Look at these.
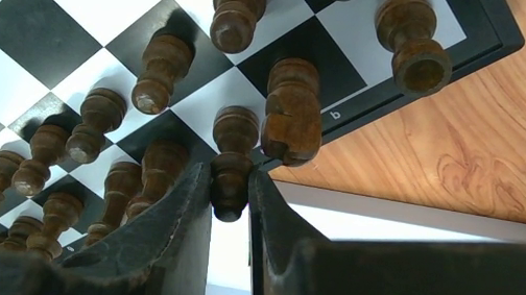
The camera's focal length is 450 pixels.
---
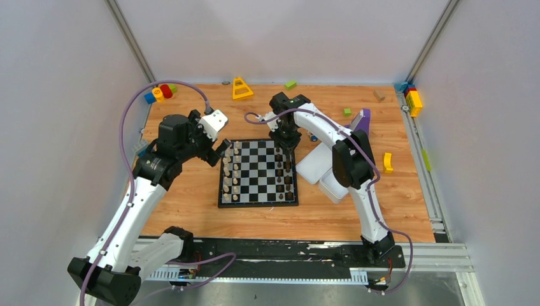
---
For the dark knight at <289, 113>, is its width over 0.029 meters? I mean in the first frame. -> No.
